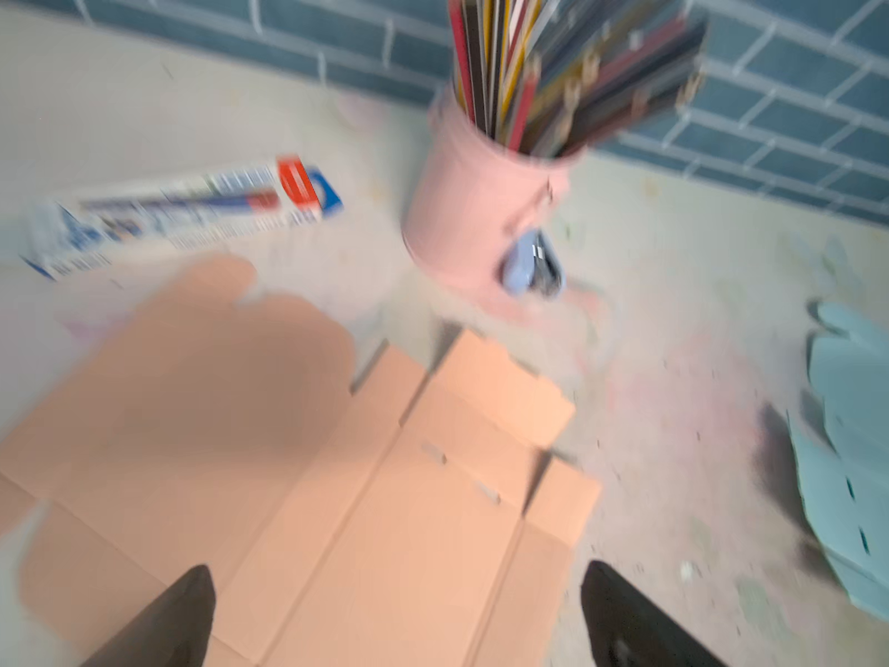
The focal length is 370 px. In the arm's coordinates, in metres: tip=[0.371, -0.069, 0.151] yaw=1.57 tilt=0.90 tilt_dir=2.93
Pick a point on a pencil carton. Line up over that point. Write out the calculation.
Pencil carton: pixel (147, 220)
Going straight down, the gripper lands at: (328, 557)
Error right in the image: about -0.137 m
Error up in the image: about 0.199 m
Image right, in the arm's axes = (cos(yaw), sin(yaw)) = (cos(1.57), sin(1.57)) = (0.001, 1.000)
Image up, in the arm's axes = (-sin(yaw), cos(yaw)) = (-1.000, 0.001)
Move = error right * image right + error up * image up = -0.137 * (0.001, 1.000) + 0.199 * (-1.000, 0.001) = (-0.199, -0.137) m
Goal = tip + move = (0.371, -0.069) + (-0.199, -0.137) = (0.172, -0.206) m
Distance to move = sqrt((-0.199)^2 + (-0.137)^2) = 0.242 m
Lined up before the move (within 0.02 m)? 0.242 >= 0.02, so no
